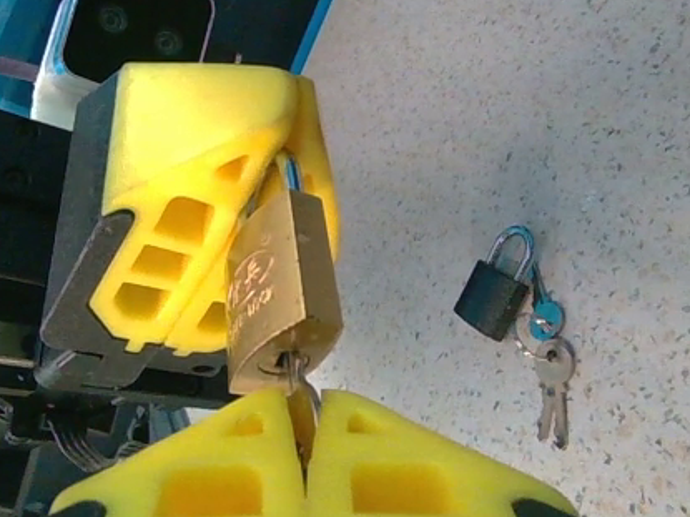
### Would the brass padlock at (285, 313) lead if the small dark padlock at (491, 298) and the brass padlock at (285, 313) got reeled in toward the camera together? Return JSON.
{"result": "yes"}

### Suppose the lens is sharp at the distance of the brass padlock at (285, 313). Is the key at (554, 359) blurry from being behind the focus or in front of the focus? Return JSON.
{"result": "behind the focus"}

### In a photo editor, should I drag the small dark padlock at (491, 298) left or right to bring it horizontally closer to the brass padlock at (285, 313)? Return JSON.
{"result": "left"}

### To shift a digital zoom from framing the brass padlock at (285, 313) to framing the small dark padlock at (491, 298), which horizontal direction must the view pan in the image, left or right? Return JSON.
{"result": "right"}

